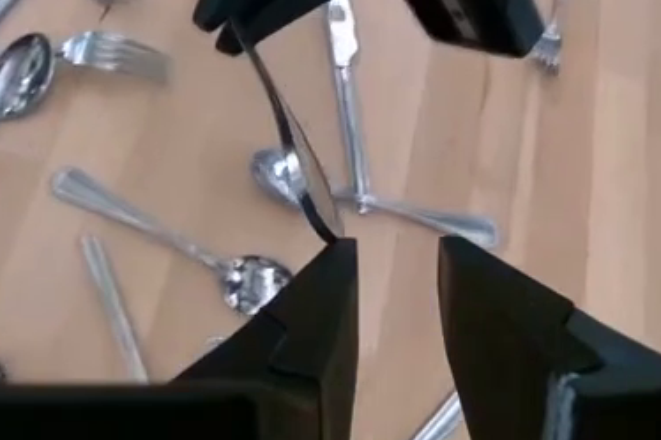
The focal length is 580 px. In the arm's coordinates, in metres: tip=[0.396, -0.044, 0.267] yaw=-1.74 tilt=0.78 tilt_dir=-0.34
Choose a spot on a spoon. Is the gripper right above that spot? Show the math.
Spoon: at (20, 76)
Spot straight below the gripper: (286, 372)
Offset right in the picture ≈ -0.182 m
Offset up in the picture ≈ 0.174 m
Picture right, in the arm's axes = (cos(yaw), sin(yaw)) = (cos(-1.74), sin(-1.74)) = (-0.168, -0.986)
Picture up, in the arm's axes = (-sin(yaw), cos(yaw)) = (0.986, -0.168)
Move = offset right * picture right + offset up * picture up = -0.182 * (-0.168, -0.986) + 0.174 * (0.986, -0.168) = (0.202, 0.150) m
New position = tip + move = (0.396, -0.044) + (0.202, 0.150) = (0.598, 0.106) m
Length of the move = sqrt(0.202^2 + 0.150^2) = 0.252 m
Lined up (within 0.02 m)? 0.252 >= 0.02, so no
